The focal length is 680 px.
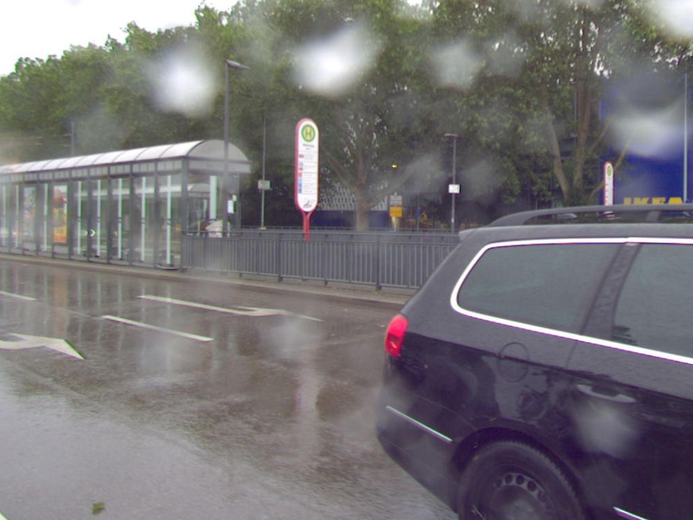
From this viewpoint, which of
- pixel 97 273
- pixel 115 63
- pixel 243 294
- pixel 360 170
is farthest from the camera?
pixel 115 63

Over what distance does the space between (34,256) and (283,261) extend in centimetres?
1373

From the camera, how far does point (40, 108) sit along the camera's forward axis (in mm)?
66524

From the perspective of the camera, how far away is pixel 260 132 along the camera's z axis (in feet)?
171

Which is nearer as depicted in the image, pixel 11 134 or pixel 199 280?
pixel 199 280

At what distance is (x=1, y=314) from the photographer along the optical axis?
1115 centimetres

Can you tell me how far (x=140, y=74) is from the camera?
57545 mm

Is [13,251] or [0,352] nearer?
[0,352]

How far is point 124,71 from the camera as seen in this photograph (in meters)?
58.4

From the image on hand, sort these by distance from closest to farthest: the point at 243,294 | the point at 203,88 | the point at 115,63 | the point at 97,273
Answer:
the point at 243,294
the point at 97,273
the point at 203,88
the point at 115,63

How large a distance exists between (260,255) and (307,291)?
2.42m

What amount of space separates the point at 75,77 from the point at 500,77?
4794 centimetres

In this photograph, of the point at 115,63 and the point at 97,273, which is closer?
the point at 97,273

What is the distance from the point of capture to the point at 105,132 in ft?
204

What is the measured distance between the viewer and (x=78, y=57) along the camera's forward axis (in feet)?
220

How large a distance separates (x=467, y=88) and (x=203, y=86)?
16356 mm

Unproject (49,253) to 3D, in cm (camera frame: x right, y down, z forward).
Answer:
(-910, -26, 2306)

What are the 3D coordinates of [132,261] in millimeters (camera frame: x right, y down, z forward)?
(-5479, -23, 19019)

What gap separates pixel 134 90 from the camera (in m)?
56.1

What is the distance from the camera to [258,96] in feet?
145

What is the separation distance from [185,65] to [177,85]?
4.48 meters

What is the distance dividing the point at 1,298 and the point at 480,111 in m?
25.5

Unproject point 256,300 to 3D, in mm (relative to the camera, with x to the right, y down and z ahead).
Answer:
(-1475, 659, 12112)
